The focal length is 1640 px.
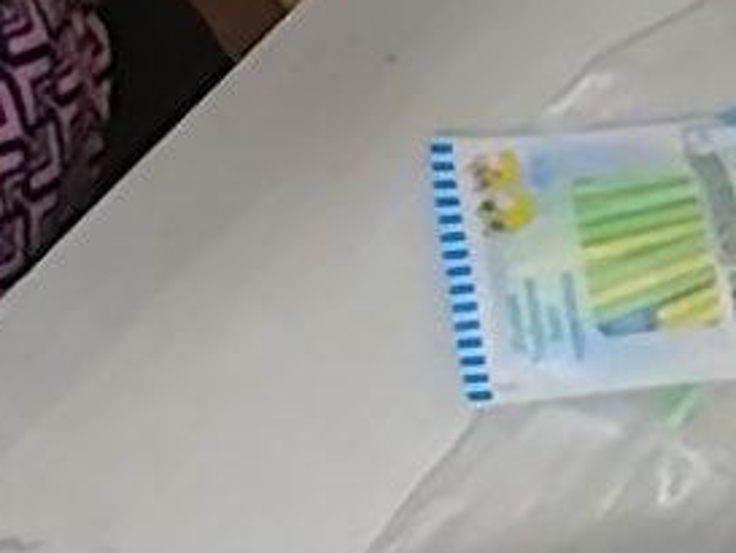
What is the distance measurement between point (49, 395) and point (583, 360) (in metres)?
0.12

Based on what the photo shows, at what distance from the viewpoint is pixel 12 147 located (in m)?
0.43

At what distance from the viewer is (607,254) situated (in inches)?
15.02

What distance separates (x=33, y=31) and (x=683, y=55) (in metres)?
0.17

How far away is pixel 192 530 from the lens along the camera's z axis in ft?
1.20

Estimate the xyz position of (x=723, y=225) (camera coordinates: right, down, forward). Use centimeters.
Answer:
(8.2, -1.2, 38.4)

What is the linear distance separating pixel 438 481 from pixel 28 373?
96 mm

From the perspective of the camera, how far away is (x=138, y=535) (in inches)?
14.33

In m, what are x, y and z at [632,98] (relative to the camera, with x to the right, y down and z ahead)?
(0.063, -0.043, 0.399)

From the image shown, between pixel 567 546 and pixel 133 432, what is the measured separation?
10.0 centimetres

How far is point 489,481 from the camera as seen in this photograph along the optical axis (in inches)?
14.42

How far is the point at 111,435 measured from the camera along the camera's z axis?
36.9cm

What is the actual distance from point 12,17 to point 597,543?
0.20 m

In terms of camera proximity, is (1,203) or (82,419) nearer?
(82,419)

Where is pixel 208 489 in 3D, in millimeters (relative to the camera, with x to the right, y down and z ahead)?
(-36, 48, 368)

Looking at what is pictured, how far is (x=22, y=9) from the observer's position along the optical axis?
0.43 metres

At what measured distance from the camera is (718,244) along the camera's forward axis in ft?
1.25

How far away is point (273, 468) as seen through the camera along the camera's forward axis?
14.62 inches

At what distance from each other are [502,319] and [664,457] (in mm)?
48
